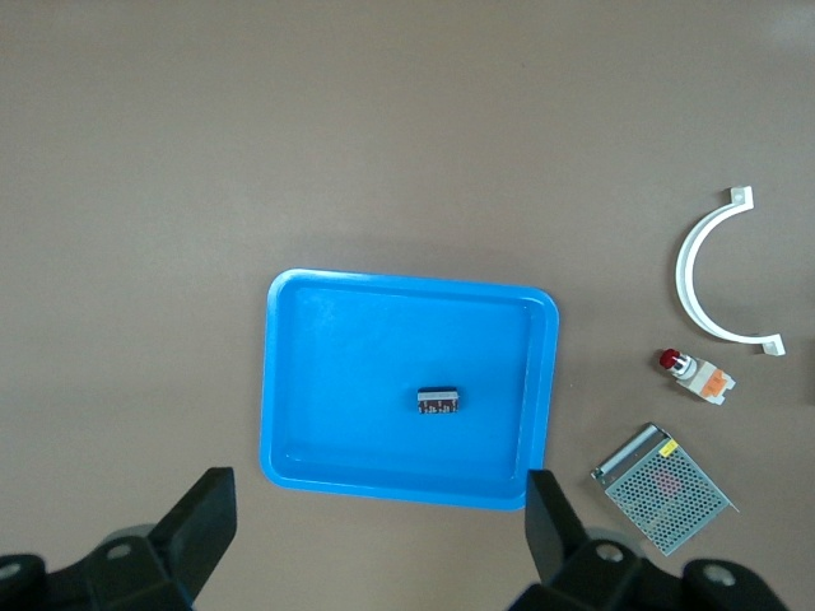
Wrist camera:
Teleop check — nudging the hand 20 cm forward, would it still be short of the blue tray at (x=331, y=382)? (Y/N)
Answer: Y
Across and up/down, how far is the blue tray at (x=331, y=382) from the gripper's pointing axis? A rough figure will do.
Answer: left 9 cm / down 6 cm
